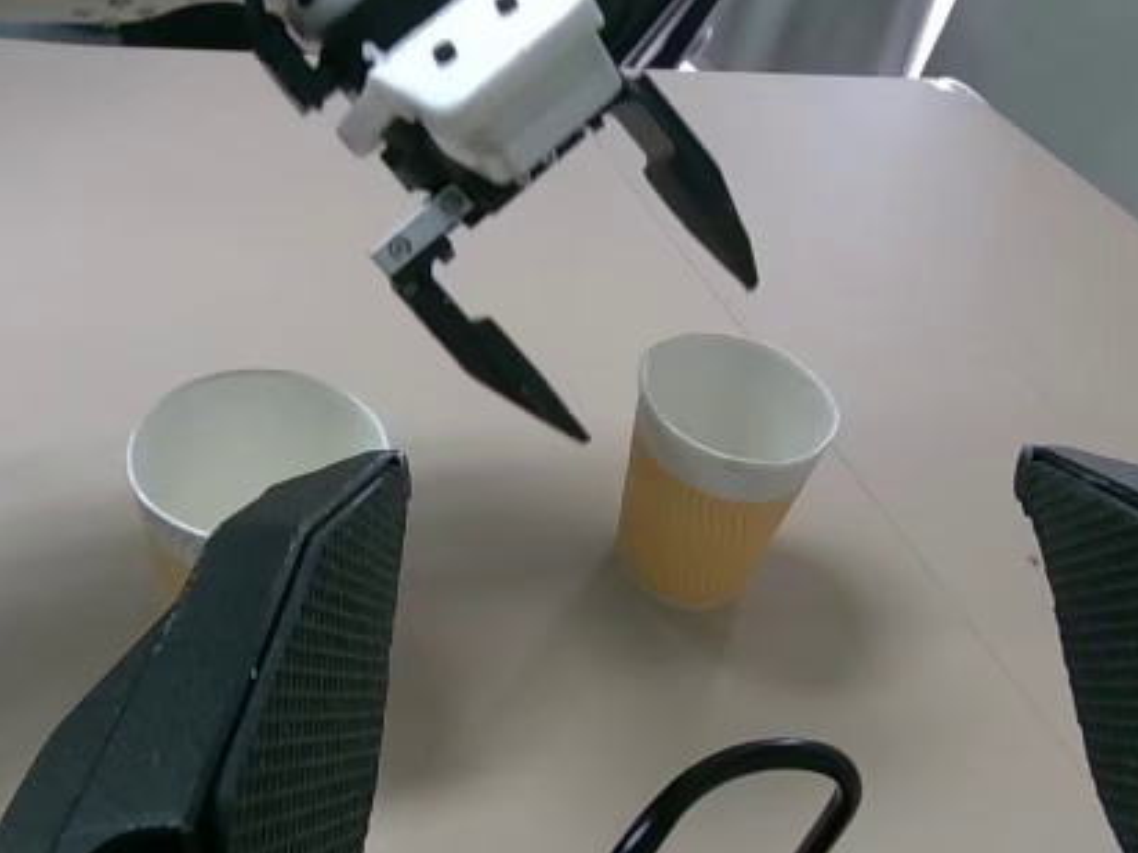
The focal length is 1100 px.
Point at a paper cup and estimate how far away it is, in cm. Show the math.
Location: (733, 432)
Endpoints: (635, 575), (767, 348)
Size in the image = √((767 − 635)² + (575 − 348)²) = 263 px
Physical size ≈ 9.9 cm
Distance = focal length × physical size ÷ size in the image = 1100 × 9.9 ÷ 263 = 41.4 cm
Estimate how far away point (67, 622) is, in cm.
35.4
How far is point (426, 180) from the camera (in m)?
0.31
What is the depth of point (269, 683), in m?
0.07
